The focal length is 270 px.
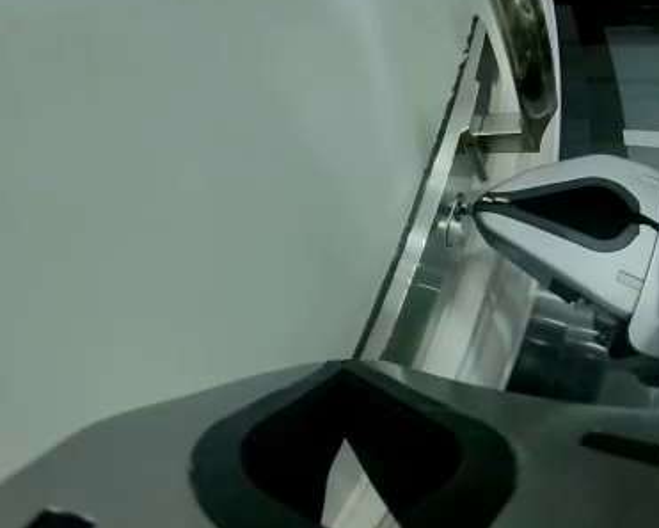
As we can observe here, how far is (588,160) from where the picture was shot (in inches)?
4.54

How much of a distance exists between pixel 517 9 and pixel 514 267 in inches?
8.14

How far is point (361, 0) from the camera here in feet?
0.302

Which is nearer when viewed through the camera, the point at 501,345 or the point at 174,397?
the point at 174,397

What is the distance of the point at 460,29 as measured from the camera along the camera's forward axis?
0.157 meters

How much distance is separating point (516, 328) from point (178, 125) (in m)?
0.306

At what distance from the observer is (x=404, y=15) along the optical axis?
0.113m

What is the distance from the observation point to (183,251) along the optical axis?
7.7 cm

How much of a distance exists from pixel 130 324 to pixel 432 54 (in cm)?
21.2

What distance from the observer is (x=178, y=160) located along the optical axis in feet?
0.226

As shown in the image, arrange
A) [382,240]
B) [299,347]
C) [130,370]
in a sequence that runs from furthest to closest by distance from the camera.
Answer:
[382,240]
[299,347]
[130,370]

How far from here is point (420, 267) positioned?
14.9cm

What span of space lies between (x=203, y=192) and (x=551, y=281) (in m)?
0.171

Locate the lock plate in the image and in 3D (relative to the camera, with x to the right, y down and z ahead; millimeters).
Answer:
[455,221], at (85, -28, 167)

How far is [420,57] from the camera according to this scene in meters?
0.129

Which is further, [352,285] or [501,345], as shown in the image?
[501,345]

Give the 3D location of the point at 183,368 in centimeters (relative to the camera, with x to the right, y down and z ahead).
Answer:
(-4.9, 3.6, 8.4)

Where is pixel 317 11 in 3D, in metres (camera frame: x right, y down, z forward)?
(-0.006, -0.101, 0.081)
